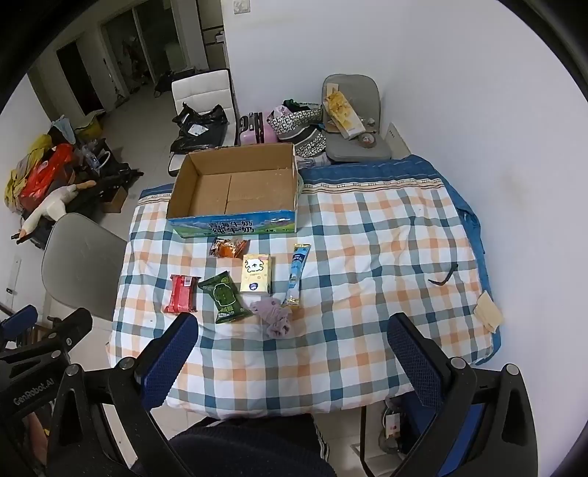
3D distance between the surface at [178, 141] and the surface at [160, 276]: 1.035 m.
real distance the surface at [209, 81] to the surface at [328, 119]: 0.795 m.
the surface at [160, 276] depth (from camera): 0.535 m.
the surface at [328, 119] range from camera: 1.266 m.
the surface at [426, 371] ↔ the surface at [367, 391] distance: 0.462 m.
